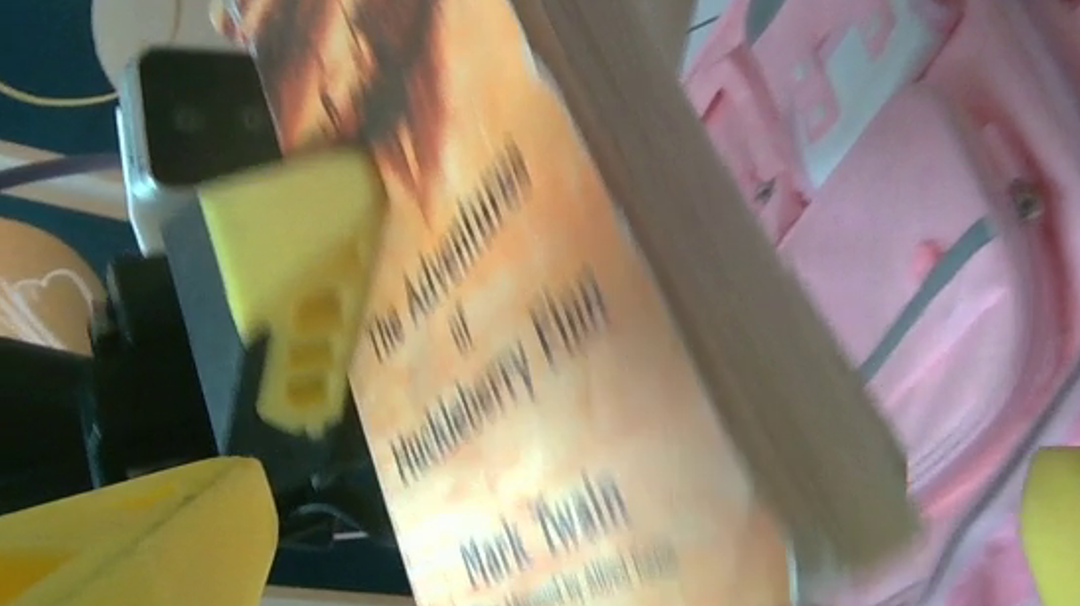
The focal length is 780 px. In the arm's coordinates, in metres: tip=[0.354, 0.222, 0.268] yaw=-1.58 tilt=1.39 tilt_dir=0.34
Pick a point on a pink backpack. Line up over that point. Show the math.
Pink backpack: at (972, 87)
Where the gripper would land: (690, 502)
Error right in the picture ≈ -0.034 m (measured parallel to the ground, though from here the point appears right of the landing spot)
Error up in the picture ≈ 0.197 m
Picture right, in the arm's axes = (cos(yaw), sin(yaw)) = (cos(-1.58), sin(-1.58)) = (-0.009, -1.000)
Picture up, in the arm's axes = (-sin(yaw), cos(yaw)) = (1.000, -0.009)
Move = error right × picture right + error up × picture up = -0.034 × (-0.009, -1.000) + 0.197 × (1.000, -0.009) = (0.197, 0.032) m
Goal = tip + move = (0.354, 0.222) + (0.197, 0.032) = (0.551, 0.254) m
Distance to move = √(0.197² + 0.032²) = 0.200 m
Lined up before the move (within 0.02 m)? 0.200 ≥ 0.02, so no
